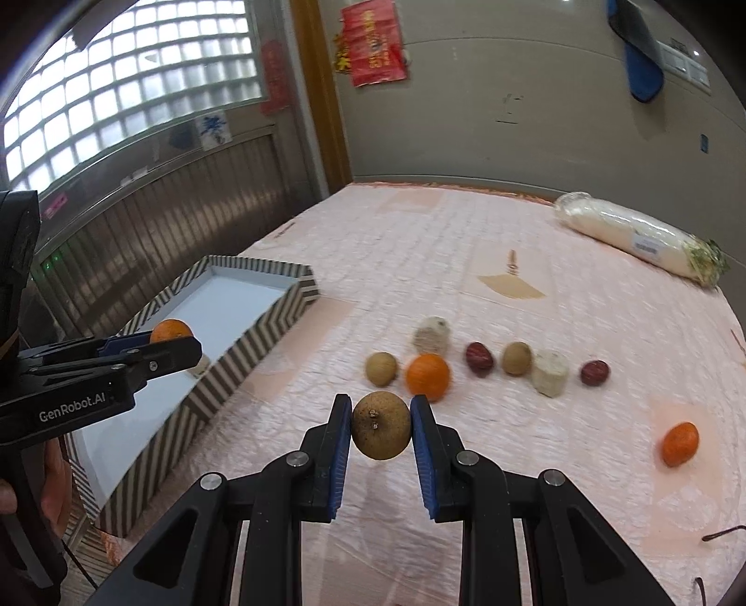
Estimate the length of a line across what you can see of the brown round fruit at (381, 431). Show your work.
True span ≈ 2.9 cm
Opposite edges: (381, 390), (381, 460)
Span in the image = 460 - 390 = 70 px
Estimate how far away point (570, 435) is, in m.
0.15
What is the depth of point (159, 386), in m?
0.24
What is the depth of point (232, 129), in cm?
45.6
